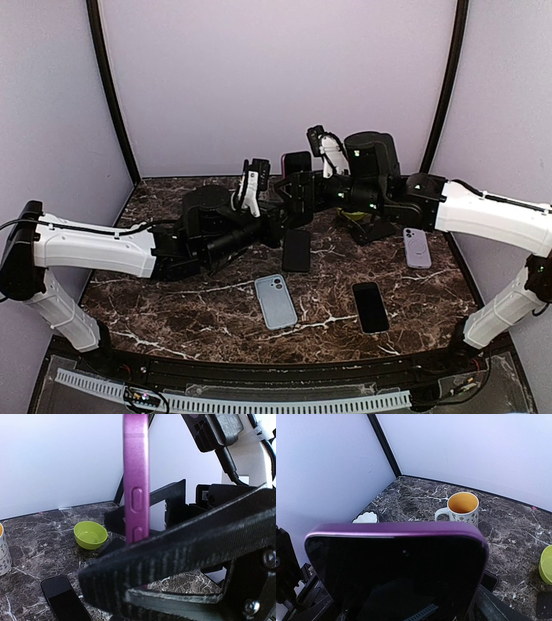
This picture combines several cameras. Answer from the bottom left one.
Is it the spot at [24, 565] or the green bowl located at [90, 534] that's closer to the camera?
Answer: The spot at [24, 565].
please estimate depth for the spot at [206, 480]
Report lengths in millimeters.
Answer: 562 millimeters.
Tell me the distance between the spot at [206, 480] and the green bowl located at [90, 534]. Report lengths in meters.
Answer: 0.513 meters.
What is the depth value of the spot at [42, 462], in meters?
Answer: 0.436 meters.
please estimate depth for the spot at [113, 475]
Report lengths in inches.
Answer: 29.8 inches.
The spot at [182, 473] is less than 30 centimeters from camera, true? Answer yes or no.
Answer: No.
